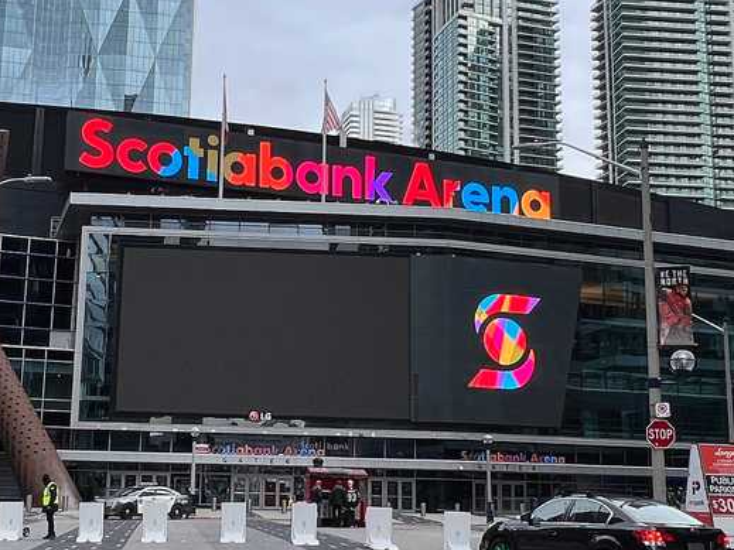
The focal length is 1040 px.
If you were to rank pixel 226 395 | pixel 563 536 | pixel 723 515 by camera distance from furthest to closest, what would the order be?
pixel 226 395, pixel 723 515, pixel 563 536

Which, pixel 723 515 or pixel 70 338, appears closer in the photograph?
pixel 723 515

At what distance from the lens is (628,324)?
78383mm

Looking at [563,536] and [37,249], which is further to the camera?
[37,249]

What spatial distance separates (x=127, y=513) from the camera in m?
47.5

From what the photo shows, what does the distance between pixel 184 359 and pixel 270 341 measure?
228 inches

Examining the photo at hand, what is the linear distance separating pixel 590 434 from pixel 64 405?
121ft

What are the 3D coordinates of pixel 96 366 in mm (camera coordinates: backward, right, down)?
(-67033, -17847, 6073)

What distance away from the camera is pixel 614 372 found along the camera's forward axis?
76838 mm

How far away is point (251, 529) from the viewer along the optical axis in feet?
126

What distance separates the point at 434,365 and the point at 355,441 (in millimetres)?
7358

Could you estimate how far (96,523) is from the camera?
91.0ft

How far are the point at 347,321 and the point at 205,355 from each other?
9713 mm

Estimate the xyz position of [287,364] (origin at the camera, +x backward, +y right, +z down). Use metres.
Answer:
(-67.95, -5.27, 5.89)

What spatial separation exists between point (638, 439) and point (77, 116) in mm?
47107

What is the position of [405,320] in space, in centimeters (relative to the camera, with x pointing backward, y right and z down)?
(-7025, 249, 308)

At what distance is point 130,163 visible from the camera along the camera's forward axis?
74469 millimetres

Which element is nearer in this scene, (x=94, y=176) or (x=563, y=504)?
(x=563, y=504)

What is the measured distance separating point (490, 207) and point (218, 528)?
152ft

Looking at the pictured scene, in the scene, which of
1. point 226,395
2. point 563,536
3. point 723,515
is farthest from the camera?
point 226,395

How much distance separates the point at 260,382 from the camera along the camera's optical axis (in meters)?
67.4

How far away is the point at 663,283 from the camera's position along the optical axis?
1024 inches

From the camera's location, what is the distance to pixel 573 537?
17.9m
